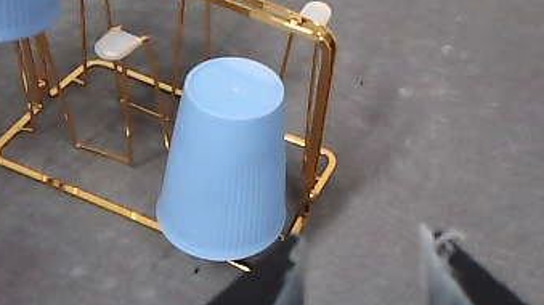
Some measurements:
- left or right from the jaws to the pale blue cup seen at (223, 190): Left
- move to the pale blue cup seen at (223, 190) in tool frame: Left 8.6 cm, down 11.8 cm, forward 25.2 cm
